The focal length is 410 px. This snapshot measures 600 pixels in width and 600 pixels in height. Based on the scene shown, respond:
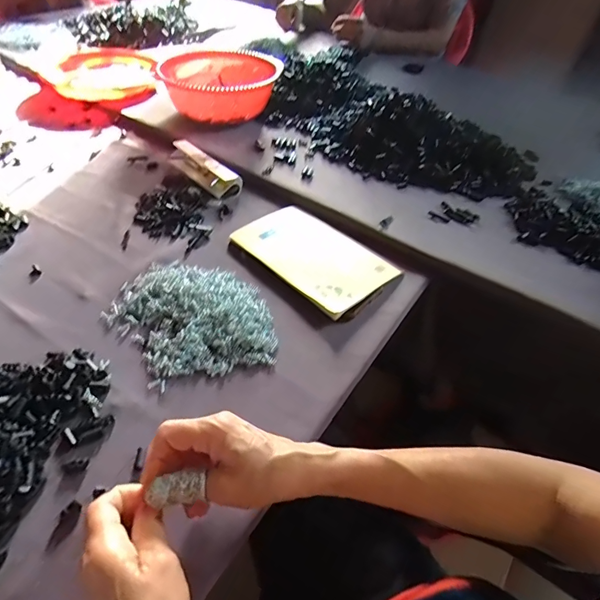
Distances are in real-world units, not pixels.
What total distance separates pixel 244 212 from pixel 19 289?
327mm

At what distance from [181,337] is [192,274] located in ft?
0.319

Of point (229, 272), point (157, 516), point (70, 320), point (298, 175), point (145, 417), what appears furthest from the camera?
point (298, 175)

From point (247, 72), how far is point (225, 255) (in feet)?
1.805

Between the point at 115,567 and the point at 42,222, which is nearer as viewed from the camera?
the point at 115,567

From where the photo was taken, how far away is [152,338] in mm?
457

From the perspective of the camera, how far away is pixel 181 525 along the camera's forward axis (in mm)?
329

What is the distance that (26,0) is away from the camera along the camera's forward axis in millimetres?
1399

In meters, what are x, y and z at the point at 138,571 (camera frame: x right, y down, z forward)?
(-0.096, 0.162, 0.244)

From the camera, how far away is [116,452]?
0.371 meters

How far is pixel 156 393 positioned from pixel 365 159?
1.760 feet

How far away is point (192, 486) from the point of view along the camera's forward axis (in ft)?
0.945

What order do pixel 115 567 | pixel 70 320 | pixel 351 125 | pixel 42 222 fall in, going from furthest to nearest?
pixel 351 125
pixel 42 222
pixel 70 320
pixel 115 567

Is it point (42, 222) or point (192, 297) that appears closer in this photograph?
point (192, 297)

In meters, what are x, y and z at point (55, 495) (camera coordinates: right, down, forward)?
(-0.207, 0.165, 0.345)

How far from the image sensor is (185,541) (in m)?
0.320

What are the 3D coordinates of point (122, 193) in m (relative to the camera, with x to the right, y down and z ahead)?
(-0.291, -0.174, 0.667)

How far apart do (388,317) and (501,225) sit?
0.285 m

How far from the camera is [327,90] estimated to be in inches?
36.77

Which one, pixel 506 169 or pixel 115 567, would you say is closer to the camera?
pixel 115 567

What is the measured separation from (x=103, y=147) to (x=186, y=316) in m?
0.490

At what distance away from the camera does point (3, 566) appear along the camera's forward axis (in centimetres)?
30.6

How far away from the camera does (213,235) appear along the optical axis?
60.0 cm
